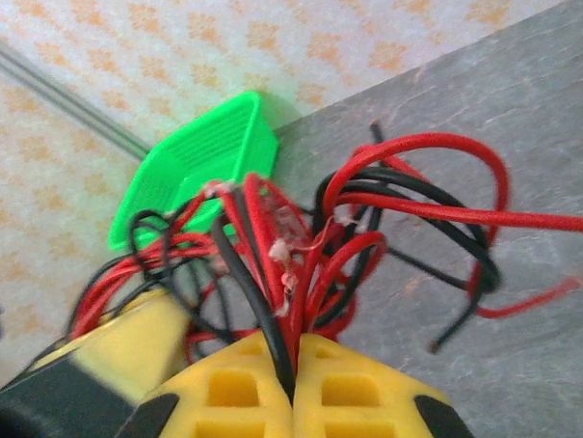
please estimate depth for the point at x=387, y=295 -> approximately 39.9 cm
Which object has the greater depth, the point at x=75, y=375 or the green basket at x=200, y=157? -> the green basket at x=200, y=157
The point at x=423, y=61 nearer to the lens than the point at x=198, y=172? (yes/no) -> yes
Which is further into the scene, the point at x=162, y=397 or the point at x=287, y=31? -> the point at x=287, y=31
distance the point at x=423, y=61 and the point at x=75, y=375 -> approximately 56.4 cm
Checking: how far is the point at x=395, y=117 from my camera right now? -> approximately 52.5 cm
Between the green basket at x=200, y=157 and the point at x=162, y=397, how far is it? -> approximately 78.4 cm
